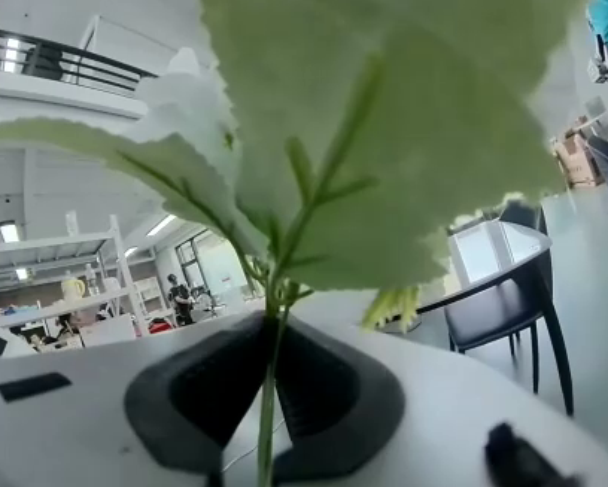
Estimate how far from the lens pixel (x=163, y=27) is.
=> 2.65 meters
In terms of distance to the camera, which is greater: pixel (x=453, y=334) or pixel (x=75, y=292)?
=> pixel (x=75, y=292)
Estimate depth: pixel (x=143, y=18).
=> 2.28 meters
